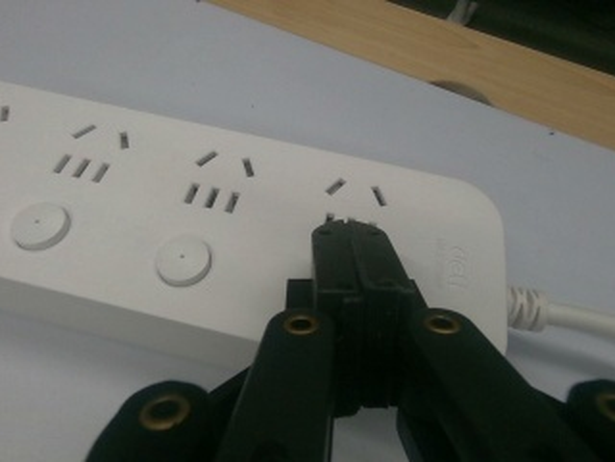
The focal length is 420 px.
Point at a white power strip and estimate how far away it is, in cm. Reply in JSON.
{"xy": [112, 220], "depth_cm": 11.9}
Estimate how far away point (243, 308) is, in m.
0.11
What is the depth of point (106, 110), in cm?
14.2
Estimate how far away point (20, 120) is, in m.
0.14
